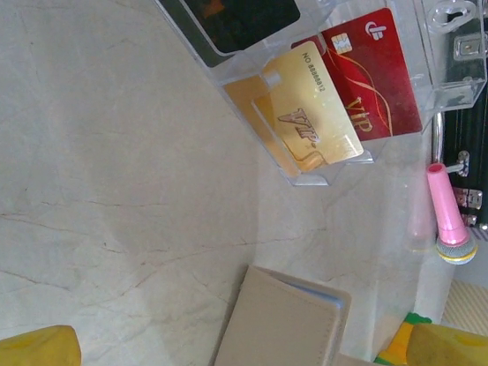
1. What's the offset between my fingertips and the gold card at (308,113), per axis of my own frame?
Right by 40 mm, up by 36 mm, forward by 140 mm
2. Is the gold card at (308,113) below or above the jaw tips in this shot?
Above
